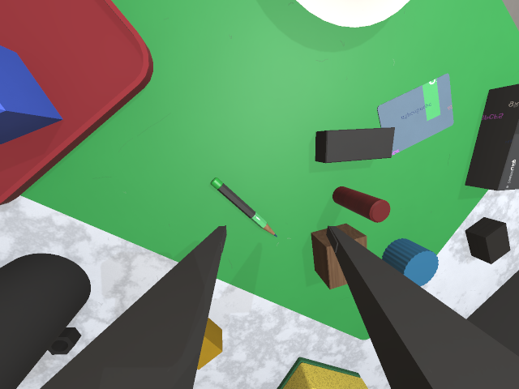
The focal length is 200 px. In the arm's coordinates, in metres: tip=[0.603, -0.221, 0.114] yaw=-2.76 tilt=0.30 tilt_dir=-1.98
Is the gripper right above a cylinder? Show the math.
Cylinder: at (362, 203)
Where the gripper would land: (253, 197)
Error right in the picture ≈ 0.084 m
Error up in the picture ≈ 0.002 m
Picture right, in the arm's axes = (cos(yaw), sin(yaw)) = (cos(-2.76), sin(-2.76)) = (-0.928, -0.372)
Picture up, in the arm's axes = (-sin(yaw), cos(yaw)) = (0.372, -0.928)
Move = error right × picture right + error up × picture up = 0.084 × (-0.928, -0.372) + 0.002 × (0.372, -0.928) = (-0.077, -0.033) m
New position = tip + move = (0.603, -0.221) + (-0.077, -0.033) = (0.526, -0.254) m
Length of the move = √((-0.077)² + (-0.033)²) = 0.084 m
Lined up (within 0.02 m)? 0.084 ≥ 0.02, so no
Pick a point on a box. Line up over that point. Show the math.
Box: at (353, 144)
Where the gripper would land: (253, 197)
Error right in the picture ≈ 0.087 m
Error up in the picture ≈ 0.050 m
Picture right, in the arm's axes = (cos(yaw), sin(yaw)) = (cos(-2.76), sin(-2.76)) = (-0.928, -0.372)
Picture up, in the arm's axes = (-sin(yaw), cos(yaw)) = (0.372, -0.928)
Move = error right × picture right + error up × picture up = 0.087 × (-0.928, -0.372) + 0.050 × (0.372, -0.928) = (-0.062, -0.079) m
New position = tip + move = (0.603, -0.221) + (-0.062, -0.079) = (0.541, -0.300) m
Length of the move = √((-0.062)² + (-0.079)²) = 0.100 m
Already lined up (within 0.02 m)? 0.100 ≥ 0.02, so no
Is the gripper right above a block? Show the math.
Block: at (328, 257)
Where the gripper would land: (253, 197)
Error right in the picture ≈ 0.064 m
Error up in the picture ≈ -0.052 m
Picture right, in the arm's axes = (cos(yaw), sin(yaw)) = (cos(-2.76), sin(-2.76)) = (-0.928, -0.372)
Picture up, in the arm's axes = (-sin(yaw), cos(yaw)) = (0.372, -0.928)
Move = error right × picture right + error up × picture up = 0.064 × (-0.928, -0.372) + (-0.052) × (0.372, -0.928) = (-0.079, 0.024) m
New position = tip + move = (0.603, -0.221) + (-0.079, 0.024) = (0.524, -0.197) m
Length of the move = √((-0.079)² + 0.024²) = 0.083 m
Lined up (within 0.02 m)? 0.083 ≥ 0.02, so no
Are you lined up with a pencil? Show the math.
Pencil: at (241, 205)
Where the gripper would land: (253, 197)
Error right in the picture ≈ -0.014 m
Error up in the picture ≈ -0.004 m
Picture right, in the arm's axes = (cos(yaw), sin(yaw)) = (cos(-2.76), sin(-2.76)) = (-0.928, -0.372)
Picture up, in the arm's axes = (-sin(yaw), cos(yaw)) = (0.372, -0.928)
Move = error right × picture right + error up × picture up = -0.014 × (-0.928, -0.372) + (-0.004) × (0.372, -0.928) = (0.012, 0.009) m
New position = tip + move = (0.603, -0.221) + (0.012, 0.009) = (0.615, -0.212) m
Length of the move = √(0.012² + 0.009²) = 0.015 m
Lined up (within 0.02 m)? 0.015 < 0.02, so yes
